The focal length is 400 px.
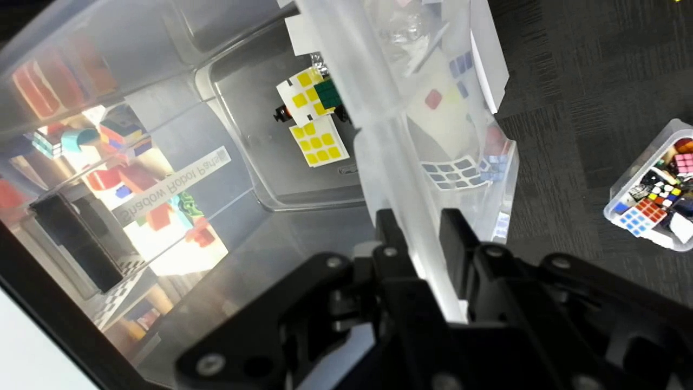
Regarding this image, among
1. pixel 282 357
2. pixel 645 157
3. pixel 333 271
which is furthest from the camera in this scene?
pixel 645 157

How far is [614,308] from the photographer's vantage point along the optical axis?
0.340 ft

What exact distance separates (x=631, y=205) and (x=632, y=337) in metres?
1.35

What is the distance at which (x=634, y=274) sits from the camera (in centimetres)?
147.1

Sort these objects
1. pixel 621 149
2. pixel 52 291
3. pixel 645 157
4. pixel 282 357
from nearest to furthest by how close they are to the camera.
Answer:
1. pixel 282 357
2. pixel 52 291
3. pixel 645 157
4. pixel 621 149

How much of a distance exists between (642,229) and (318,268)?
138.7 cm

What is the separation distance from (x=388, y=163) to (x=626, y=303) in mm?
85

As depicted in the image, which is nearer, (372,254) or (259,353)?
(259,353)

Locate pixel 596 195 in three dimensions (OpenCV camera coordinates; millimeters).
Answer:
(858, -4, 1376)

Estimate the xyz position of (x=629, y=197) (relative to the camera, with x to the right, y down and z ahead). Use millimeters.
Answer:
(845, 5, 1196)

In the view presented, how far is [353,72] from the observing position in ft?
0.47

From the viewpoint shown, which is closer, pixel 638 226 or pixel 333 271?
pixel 333 271

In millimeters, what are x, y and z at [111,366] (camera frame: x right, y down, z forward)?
(-139, 100, 234)

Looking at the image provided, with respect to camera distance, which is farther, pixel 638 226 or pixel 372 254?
pixel 638 226

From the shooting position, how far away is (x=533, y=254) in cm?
160.7

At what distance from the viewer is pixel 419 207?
16.0cm

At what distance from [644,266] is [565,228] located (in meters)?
0.29

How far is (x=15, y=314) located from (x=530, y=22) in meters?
1.34

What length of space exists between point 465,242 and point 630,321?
52mm

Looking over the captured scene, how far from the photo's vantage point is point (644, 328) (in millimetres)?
98

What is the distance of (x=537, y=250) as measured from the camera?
1588 mm

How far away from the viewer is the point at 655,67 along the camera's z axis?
1116 mm

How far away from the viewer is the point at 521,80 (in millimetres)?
1284
